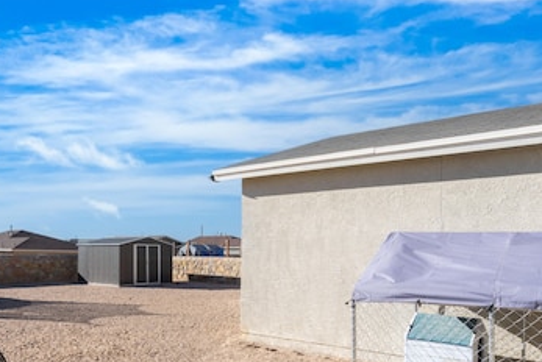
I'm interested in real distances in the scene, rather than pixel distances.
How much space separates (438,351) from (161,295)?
503 inches

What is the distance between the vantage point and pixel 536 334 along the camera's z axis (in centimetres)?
704

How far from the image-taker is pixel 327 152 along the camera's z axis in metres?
8.92

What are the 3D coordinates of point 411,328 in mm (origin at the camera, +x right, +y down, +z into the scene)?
(1721, 1844, 7092)

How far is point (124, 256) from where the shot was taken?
71.6 feet

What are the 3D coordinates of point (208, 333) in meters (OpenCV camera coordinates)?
(-1.22, 2.98, 10.70)

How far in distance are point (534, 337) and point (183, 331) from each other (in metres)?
6.26

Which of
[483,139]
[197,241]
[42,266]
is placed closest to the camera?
[483,139]

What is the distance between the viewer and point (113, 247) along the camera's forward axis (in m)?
21.8

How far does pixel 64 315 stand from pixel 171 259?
11719 millimetres

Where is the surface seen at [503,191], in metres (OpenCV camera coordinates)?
(2.85, 0.15, 7.39)

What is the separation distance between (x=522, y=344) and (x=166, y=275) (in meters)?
18.5

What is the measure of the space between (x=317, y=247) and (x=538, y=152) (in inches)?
128

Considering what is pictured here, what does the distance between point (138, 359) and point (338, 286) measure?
3.21 metres

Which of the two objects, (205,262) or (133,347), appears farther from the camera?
(205,262)

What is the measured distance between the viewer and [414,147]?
7.88 m

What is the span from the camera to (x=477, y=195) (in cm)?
757

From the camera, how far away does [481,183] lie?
7558 mm

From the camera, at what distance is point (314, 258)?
888cm

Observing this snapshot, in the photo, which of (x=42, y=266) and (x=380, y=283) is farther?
(x=42, y=266)

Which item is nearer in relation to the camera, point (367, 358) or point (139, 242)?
point (367, 358)

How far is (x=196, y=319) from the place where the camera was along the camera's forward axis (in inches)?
498

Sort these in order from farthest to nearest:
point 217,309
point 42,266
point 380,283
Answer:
point 42,266 → point 217,309 → point 380,283
